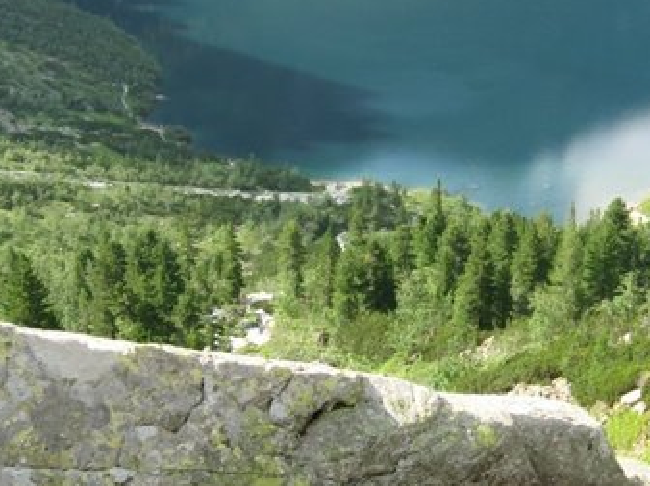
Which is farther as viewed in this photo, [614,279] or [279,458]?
[614,279]

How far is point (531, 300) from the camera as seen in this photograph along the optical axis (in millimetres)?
58611

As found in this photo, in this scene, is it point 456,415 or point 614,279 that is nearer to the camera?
point 456,415

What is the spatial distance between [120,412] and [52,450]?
0.80 metres

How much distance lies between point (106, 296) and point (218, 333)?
6705 mm

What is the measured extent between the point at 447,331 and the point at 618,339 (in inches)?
510

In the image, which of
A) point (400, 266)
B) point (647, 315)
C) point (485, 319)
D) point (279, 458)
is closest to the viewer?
point (279, 458)

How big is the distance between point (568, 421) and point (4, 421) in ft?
22.9

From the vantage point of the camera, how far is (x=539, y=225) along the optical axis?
241 ft

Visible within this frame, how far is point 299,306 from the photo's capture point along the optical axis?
2627 inches

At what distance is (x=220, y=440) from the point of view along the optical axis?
11456 millimetres

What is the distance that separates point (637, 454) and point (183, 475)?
19.1m

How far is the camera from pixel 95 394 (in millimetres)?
11068

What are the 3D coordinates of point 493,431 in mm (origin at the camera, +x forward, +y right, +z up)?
(12600, 2113, -2367)

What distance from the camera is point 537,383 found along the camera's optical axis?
3479cm

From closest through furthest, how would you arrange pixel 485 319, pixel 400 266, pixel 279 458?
pixel 279 458 < pixel 485 319 < pixel 400 266

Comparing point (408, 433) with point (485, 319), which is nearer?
point (408, 433)

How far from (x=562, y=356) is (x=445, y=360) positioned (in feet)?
29.9

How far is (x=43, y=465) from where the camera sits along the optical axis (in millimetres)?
10914

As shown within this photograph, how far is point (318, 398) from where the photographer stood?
11.8m

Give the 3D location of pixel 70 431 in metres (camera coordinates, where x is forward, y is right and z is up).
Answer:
(10.98, -2.76, -2.04)

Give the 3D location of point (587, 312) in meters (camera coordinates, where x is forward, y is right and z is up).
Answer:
(51.92, 13.62, -3.60)

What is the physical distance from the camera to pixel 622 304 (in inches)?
1944
